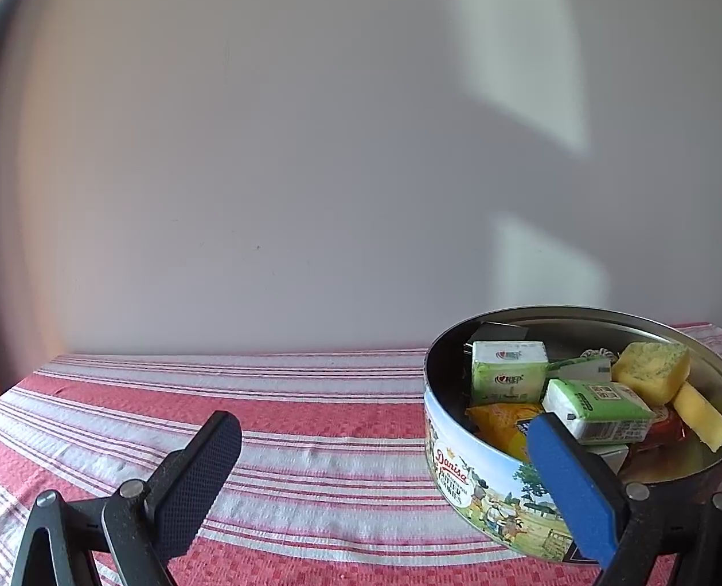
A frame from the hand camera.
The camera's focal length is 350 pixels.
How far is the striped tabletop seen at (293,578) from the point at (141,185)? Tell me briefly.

~0.482 m

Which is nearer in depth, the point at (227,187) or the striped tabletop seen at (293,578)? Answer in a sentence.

The striped tabletop seen at (293,578) is the nearer one.

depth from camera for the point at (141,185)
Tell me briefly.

Approximately 0.404 m.

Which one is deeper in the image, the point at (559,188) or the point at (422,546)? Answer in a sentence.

That would be the point at (559,188).

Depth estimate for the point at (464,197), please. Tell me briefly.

Roughly 0.377 m.

